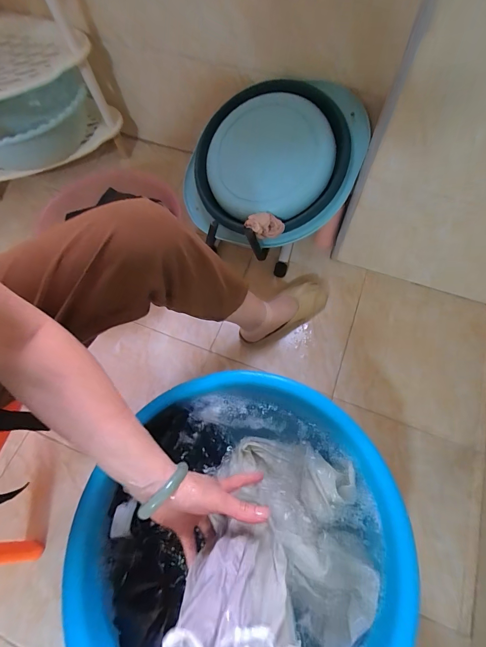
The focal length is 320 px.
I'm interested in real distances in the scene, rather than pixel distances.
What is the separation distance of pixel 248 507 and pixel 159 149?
105.7 cm

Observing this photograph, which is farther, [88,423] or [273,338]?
[273,338]

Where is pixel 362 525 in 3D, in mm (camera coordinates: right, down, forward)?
(190, 315, 522)

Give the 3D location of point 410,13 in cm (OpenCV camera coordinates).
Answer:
(30.5, -56.6, 52.3)

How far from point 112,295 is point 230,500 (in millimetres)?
275

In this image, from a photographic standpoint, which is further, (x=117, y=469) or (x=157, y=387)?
(x=157, y=387)

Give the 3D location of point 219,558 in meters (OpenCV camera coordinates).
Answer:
(-0.023, 0.246, 0.357)

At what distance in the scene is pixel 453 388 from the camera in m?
0.715

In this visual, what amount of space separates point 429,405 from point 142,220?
27.45 inches

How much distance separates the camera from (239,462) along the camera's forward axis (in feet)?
1.863

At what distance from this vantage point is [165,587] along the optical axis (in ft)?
1.613

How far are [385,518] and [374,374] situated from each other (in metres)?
0.296

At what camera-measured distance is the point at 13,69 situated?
0.736m

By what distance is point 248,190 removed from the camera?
644 mm

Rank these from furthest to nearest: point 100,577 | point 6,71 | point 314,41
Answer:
point 6,71
point 314,41
point 100,577

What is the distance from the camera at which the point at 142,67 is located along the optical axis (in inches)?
30.91

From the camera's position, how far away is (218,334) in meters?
0.773

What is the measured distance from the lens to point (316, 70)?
737 millimetres

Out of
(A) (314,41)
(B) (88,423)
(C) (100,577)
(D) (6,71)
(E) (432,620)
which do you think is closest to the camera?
(B) (88,423)

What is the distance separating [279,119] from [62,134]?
0.556 metres

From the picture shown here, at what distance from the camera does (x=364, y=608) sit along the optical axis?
484 millimetres

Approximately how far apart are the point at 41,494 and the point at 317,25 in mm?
1113

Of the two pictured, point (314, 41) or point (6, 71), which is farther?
point (6, 71)
